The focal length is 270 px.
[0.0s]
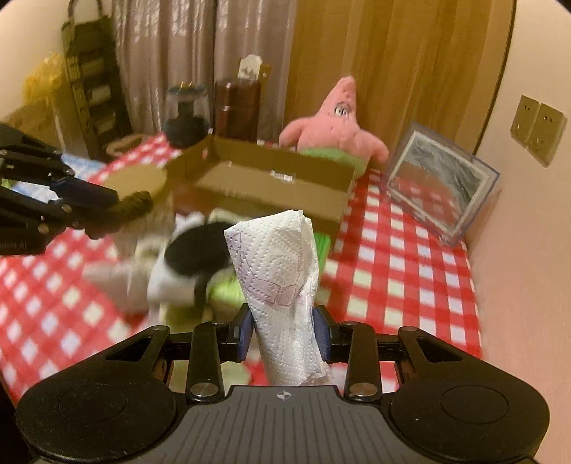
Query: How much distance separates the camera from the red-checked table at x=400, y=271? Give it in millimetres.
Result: ~397 millimetres
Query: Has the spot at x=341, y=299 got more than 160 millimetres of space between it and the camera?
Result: Yes
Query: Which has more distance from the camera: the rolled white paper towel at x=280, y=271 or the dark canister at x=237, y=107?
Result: The dark canister
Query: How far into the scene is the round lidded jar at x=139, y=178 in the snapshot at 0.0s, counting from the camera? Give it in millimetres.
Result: ~299 millimetres
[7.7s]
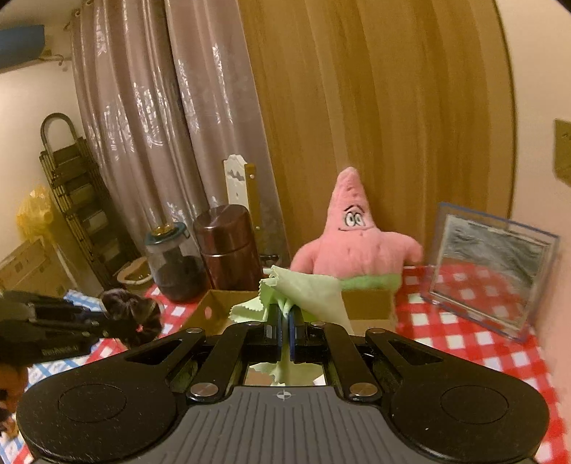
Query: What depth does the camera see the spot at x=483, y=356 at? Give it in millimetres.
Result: ~291 millimetres
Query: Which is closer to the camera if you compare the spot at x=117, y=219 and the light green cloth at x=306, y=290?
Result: The light green cloth at x=306, y=290
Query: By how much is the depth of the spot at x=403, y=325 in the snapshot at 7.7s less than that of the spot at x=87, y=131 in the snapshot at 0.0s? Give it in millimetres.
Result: 1182 millimetres
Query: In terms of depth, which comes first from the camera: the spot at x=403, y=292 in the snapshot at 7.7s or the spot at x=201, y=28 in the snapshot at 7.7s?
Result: The spot at x=403, y=292 in the snapshot at 7.7s
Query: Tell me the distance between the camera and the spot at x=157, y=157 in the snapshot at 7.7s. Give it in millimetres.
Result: ~1560 millimetres
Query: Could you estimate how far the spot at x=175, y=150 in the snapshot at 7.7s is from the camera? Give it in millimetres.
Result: ~1447 millimetres
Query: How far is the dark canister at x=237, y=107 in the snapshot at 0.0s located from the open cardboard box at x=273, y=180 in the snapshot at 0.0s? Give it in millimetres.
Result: ~184 millimetres
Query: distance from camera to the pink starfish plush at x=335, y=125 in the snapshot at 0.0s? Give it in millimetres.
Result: ~510 millimetres
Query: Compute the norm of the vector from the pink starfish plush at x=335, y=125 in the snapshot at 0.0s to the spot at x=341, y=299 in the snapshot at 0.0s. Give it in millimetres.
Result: ~343 millimetres
